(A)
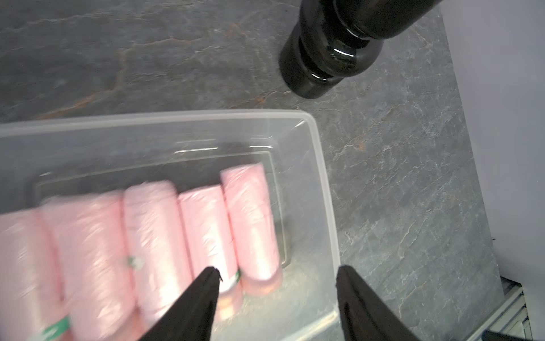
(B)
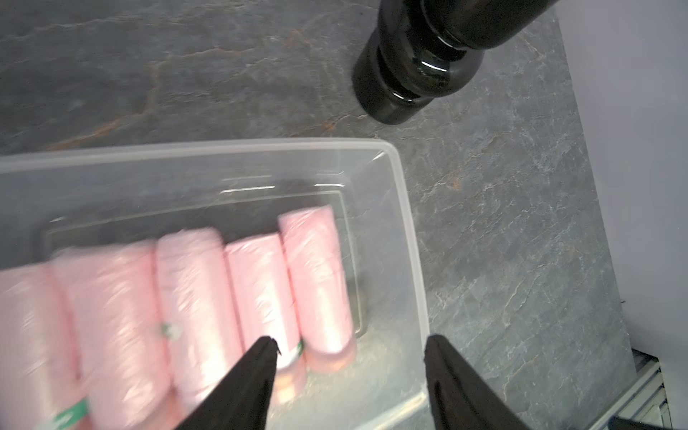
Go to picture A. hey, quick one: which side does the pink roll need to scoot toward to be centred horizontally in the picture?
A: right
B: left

A: right

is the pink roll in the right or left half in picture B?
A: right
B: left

B: left

